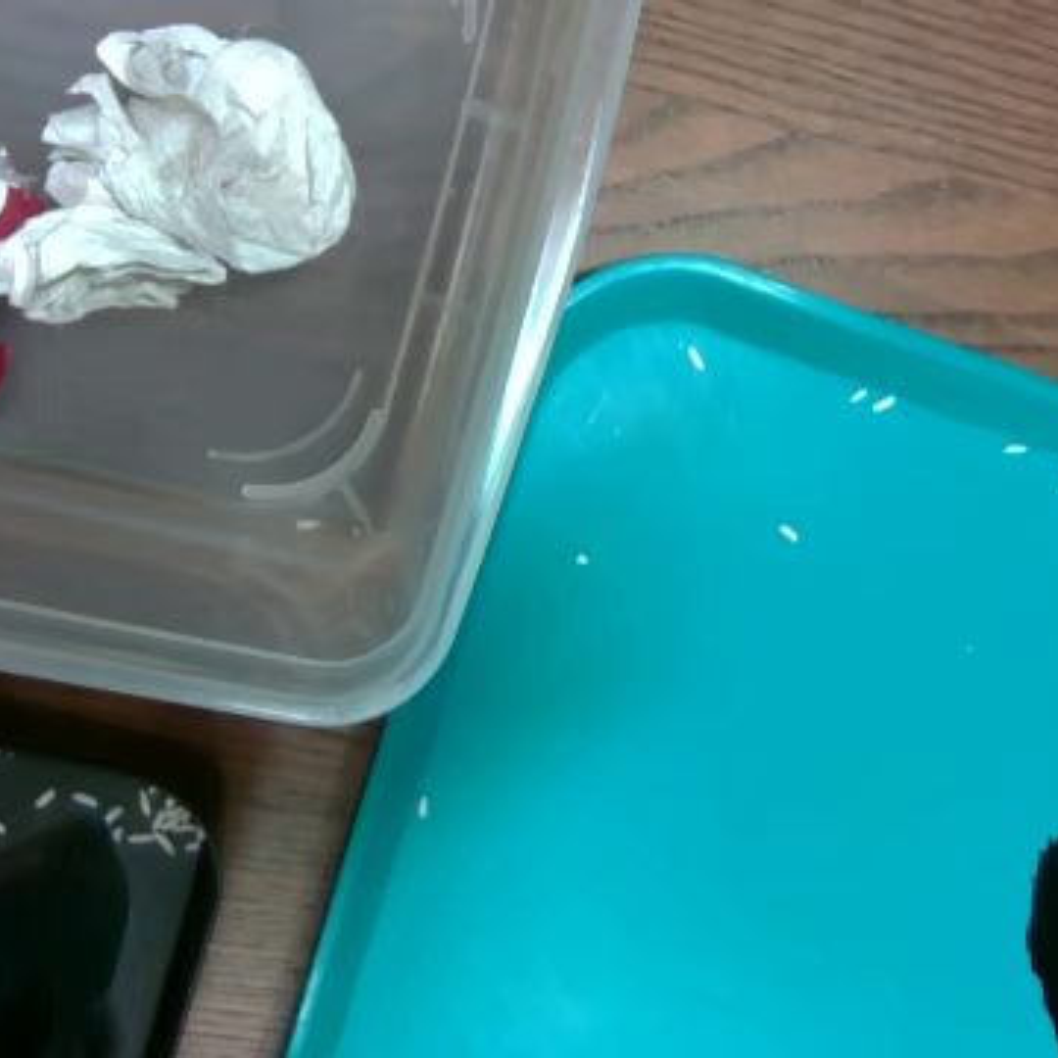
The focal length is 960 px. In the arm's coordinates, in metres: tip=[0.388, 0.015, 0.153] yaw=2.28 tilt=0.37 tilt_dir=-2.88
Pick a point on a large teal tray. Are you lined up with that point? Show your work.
Large teal tray: pixel (868, 648)
Going straight down, the gripper lands at: (475, 587)
Error right in the image ≈ 0.111 m
Error up in the image ≈ -0.019 m
Image right, in the arm's axes = (cos(yaw), sin(yaw)) = (cos(2.28), sin(2.28)) = (-0.651, 0.759)
Image up, in the arm's axes = (-sin(yaw), cos(yaw)) = (-0.759, -0.651)
Move = error right × image right + error up × image up = 0.111 × (-0.651, 0.759) + (-0.019) × (-0.759, -0.651) = (-0.058, 0.097) m
Goal = tip + move = (0.388, 0.015) + (-0.058, 0.097) = (0.330, 0.112) m
Distance to move = √((-0.058)² + 0.097²) = 0.113 m
Lined up (within 0.02 m)? 0.113 ≥ 0.02, so no
